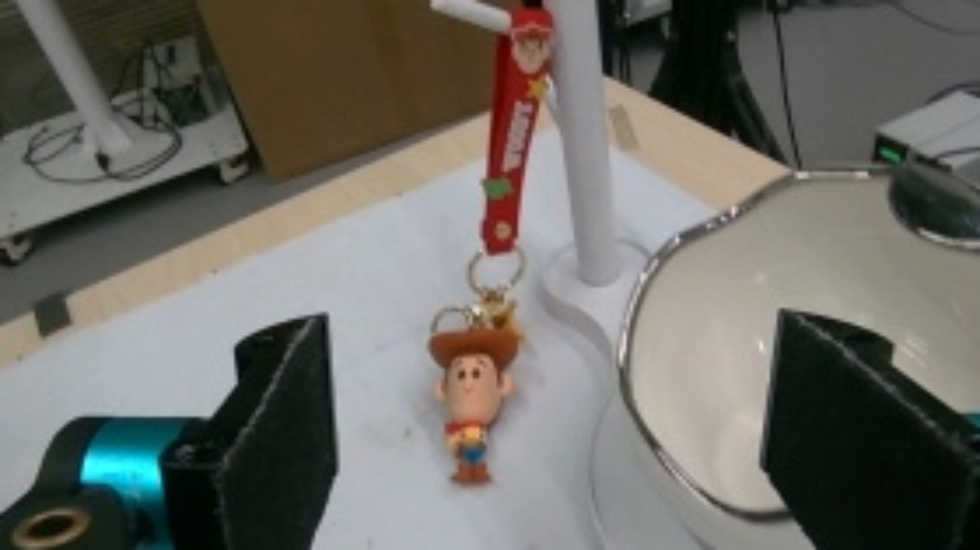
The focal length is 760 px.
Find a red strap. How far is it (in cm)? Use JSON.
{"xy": [526, 47], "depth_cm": 29.3}
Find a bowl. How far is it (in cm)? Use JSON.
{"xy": [908, 257], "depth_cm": 24.4}
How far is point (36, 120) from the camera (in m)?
2.38
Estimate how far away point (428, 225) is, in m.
0.47
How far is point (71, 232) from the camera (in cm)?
193.1
